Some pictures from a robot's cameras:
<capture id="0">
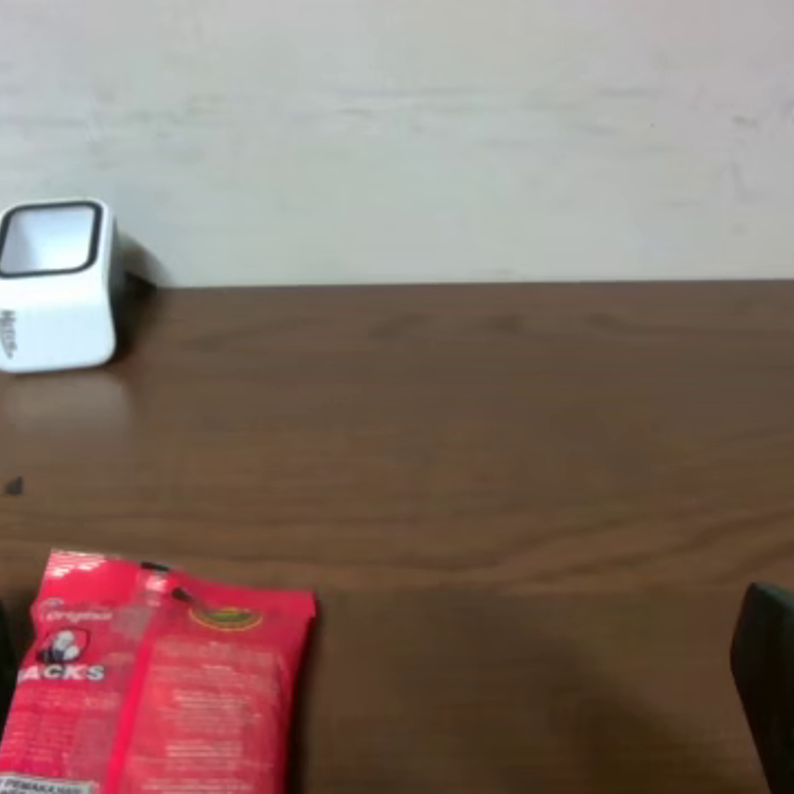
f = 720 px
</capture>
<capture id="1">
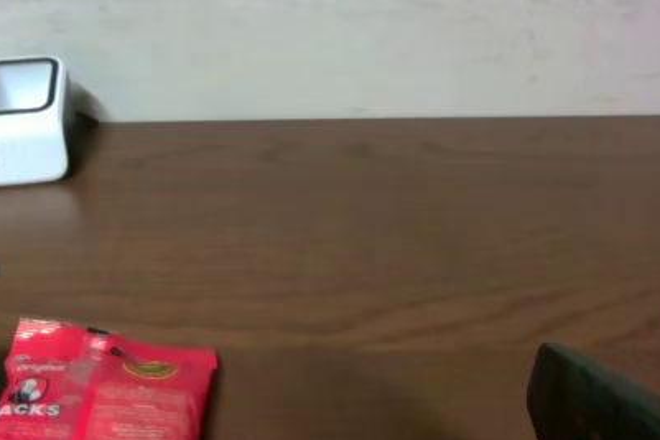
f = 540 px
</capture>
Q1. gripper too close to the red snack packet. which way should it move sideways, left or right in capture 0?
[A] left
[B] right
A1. B

